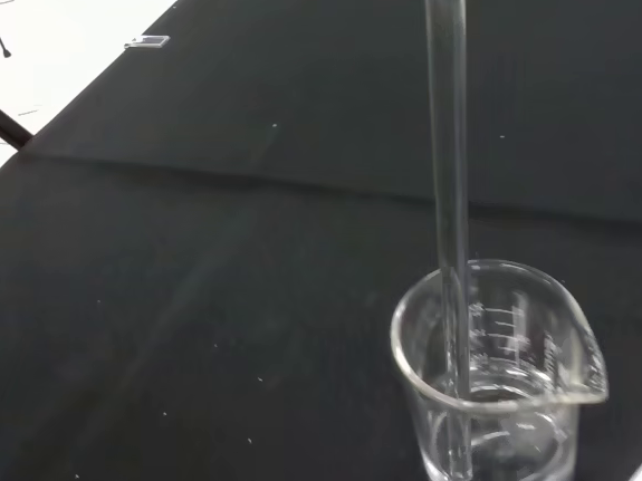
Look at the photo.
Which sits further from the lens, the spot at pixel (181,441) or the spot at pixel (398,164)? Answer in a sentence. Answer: The spot at pixel (398,164) is the more distant one.
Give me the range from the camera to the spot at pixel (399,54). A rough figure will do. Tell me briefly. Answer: About 23 inches.
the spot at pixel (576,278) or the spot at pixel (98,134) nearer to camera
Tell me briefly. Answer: The spot at pixel (576,278), I think.
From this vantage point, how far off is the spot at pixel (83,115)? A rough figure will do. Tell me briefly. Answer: 24 inches or so.
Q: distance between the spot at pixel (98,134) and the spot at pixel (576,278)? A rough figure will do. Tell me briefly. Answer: Looks like 16 inches.
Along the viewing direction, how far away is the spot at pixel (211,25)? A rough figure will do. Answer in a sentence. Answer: The depth is 28 inches.
